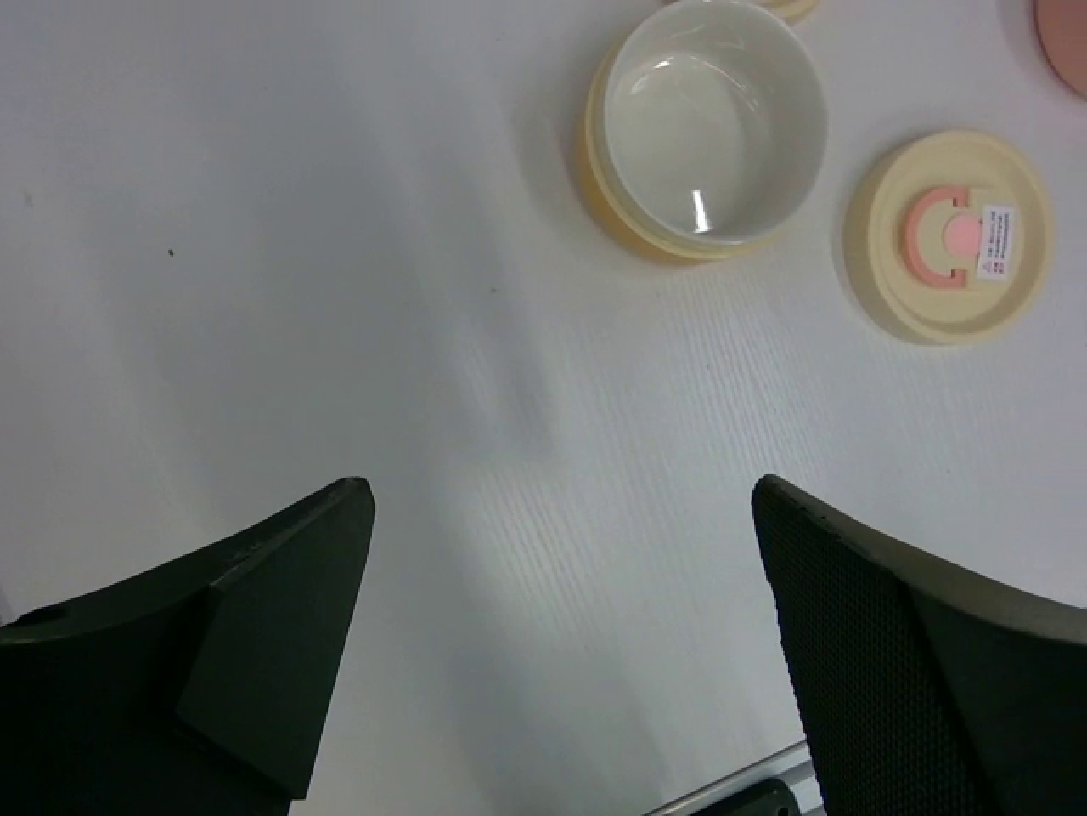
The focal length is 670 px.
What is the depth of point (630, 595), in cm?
35.4
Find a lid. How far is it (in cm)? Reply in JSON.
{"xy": [948, 225], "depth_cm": 35.5}
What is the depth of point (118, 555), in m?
0.310
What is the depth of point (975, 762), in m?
0.069
